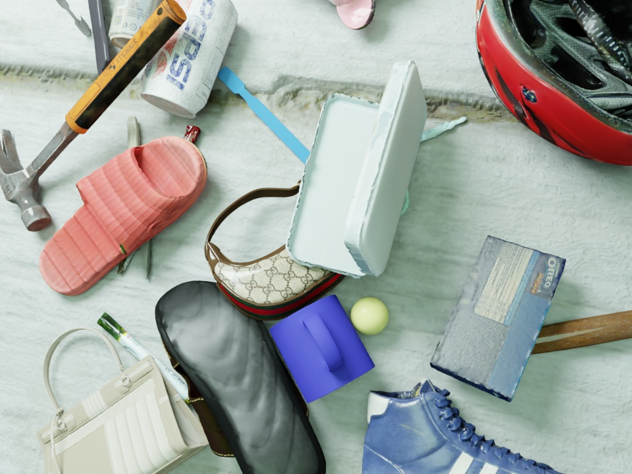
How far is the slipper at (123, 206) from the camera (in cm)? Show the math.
Opposite edges: (40, 271), (197, 147)
True span parallel to the image plane: about 22.7 cm
Apparent span = sqrt((197 - 40)^2 + (271 - 147)^2) = 200 px
Focal length: about 600 px
Distance from the camera = focal length * true span / apparent span = 600 * 22.7 / 200 = 68.1 cm
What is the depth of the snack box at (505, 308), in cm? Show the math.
Opposite edges: (526, 247), (469, 384)
True span parallel to the image plane: about 14.7 cm
Apparent span = sqrt((526 - 469)^2 + (384 - 247)^2) = 148 px
Distance from the camera = focal length * true span / apparent span = 600 * 14.7 / 148 = 59.6 cm
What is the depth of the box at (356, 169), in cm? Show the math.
Opposite edges: (399, 61), (342, 274)
True span parallel to the image plane: about 22.2 cm
Apparent span = sqrt((399 - 342)^2 + (274 - 61)^2) = 220 px
Distance from the camera = focal length * true span / apparent span = 600 * 22.2 / 220 = 60.5 cm
